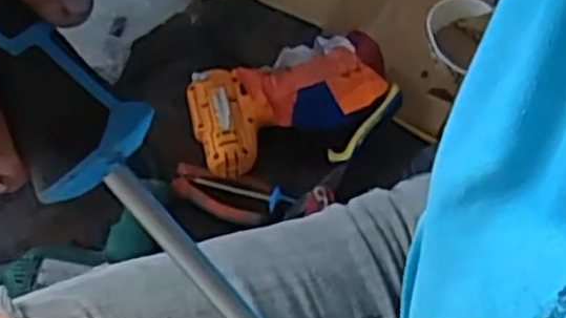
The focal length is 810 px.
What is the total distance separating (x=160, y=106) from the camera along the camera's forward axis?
92.2 cm

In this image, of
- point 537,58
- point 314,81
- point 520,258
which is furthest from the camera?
point 314,81

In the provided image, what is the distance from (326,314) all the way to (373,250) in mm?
51

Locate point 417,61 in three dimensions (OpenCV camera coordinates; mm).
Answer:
(159, -116, 951)

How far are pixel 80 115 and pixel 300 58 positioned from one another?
0.798 m

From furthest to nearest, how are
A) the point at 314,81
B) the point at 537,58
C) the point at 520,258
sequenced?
1. the point at 314,81
2. the point at 520,258
3. the point at 537,58

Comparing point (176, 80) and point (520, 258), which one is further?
point (176, 80)

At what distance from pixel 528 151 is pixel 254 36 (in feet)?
2.187

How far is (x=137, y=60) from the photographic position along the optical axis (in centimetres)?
94.5

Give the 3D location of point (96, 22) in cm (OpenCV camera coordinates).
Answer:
(-22.0, -16.1, 94.2)

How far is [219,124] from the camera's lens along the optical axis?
2.781 feet

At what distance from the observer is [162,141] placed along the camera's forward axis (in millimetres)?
906

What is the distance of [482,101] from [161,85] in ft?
2.070

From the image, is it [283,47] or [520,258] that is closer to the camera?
[520,258]

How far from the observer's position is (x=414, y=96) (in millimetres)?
934

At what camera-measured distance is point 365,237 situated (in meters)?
0.480

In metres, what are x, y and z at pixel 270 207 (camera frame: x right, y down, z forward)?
(-0.013, 0.050, 0.863)

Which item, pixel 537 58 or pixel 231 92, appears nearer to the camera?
pixel 537 58

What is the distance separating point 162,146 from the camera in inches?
35.60

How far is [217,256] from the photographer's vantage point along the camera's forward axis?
459 millimetres

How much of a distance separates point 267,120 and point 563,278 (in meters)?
0.568

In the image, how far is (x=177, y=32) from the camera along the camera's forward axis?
967 mm

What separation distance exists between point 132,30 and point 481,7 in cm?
41.9
